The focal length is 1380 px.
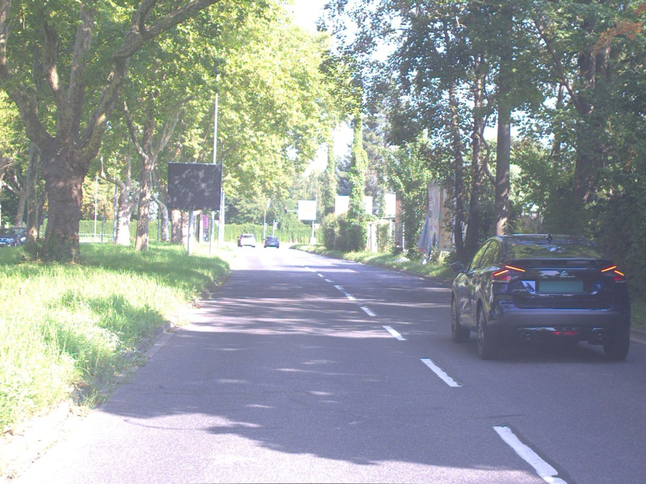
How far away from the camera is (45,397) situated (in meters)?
10.7

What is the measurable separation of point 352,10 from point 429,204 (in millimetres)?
15834

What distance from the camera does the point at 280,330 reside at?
21718 millimetres

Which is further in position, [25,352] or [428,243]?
[428,243]

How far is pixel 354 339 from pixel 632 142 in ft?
27.4

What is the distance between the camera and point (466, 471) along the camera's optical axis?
9385mm

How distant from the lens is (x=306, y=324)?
899 inches

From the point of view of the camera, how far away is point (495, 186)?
42.8 meters

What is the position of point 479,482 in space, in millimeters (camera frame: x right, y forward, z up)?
(1013, 8954, -1544)

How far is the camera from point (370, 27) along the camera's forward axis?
44.1 m

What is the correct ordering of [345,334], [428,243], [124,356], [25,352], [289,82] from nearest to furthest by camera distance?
[25,352] → [124,356] → [345,334] → [289,82] → [428,243]

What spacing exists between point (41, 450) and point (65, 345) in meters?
3.39

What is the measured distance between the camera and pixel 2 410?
9603mm

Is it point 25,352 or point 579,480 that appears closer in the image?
point 579,480

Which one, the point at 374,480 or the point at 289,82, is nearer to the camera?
the point at 374,480

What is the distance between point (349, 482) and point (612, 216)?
18.9 meters

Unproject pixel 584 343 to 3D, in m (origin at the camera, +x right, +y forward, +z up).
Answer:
(2.95, 15.65, -1.14)

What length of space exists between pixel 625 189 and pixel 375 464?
701 inches

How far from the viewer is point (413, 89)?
47864 mm

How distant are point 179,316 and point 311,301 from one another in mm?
7504

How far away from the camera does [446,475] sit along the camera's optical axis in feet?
30.5

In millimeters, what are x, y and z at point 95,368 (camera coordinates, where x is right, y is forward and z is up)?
(-2129, 12936, -1182)

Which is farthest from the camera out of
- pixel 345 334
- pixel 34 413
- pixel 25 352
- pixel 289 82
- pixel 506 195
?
pixel 289 82
